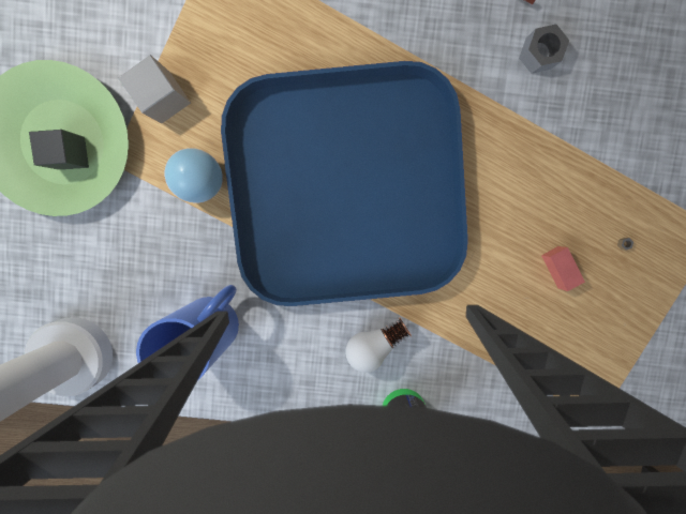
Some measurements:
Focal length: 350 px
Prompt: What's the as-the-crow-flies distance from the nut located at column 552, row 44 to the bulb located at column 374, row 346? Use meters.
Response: 0.383

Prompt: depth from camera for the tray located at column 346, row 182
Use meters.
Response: 0.401

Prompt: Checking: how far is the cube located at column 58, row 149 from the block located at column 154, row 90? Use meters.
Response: 0.118

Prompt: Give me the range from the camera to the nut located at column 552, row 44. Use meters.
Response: 0.384

